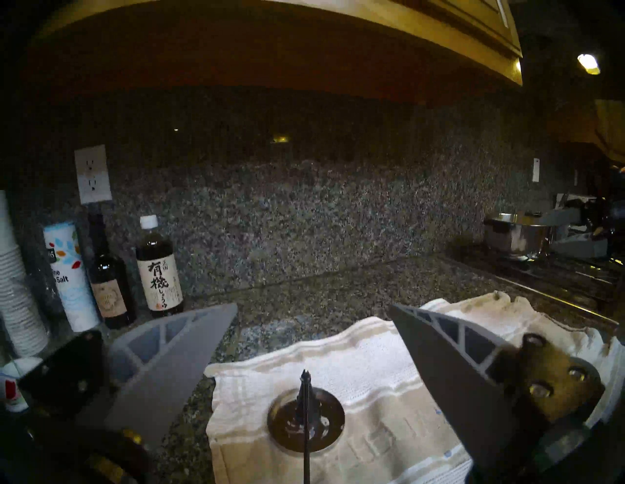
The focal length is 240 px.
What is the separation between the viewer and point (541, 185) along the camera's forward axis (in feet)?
3.250

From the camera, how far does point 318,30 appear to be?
28.9 centimetres

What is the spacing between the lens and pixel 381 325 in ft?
1.222

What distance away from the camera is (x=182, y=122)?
1.428 ft

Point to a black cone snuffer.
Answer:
(304, 395)

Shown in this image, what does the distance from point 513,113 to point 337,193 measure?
2.910 ft

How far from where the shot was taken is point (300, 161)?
0.541 metres

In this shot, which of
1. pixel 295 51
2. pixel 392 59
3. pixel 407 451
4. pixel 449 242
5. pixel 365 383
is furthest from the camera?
pixel 449 242

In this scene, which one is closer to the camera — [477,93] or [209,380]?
[209,380]

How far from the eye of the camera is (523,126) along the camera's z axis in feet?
2.773

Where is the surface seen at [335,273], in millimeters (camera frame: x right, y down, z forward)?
(66, 87, 638)

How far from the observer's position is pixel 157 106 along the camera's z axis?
0.411 m

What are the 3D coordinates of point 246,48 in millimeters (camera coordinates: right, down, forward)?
(-99, -296, 324)

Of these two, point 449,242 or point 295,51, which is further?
point 449,242

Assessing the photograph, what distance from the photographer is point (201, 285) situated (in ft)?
1.703

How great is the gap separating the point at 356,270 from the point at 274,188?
0.311 m

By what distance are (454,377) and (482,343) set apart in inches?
0.54

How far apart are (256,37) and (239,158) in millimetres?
239
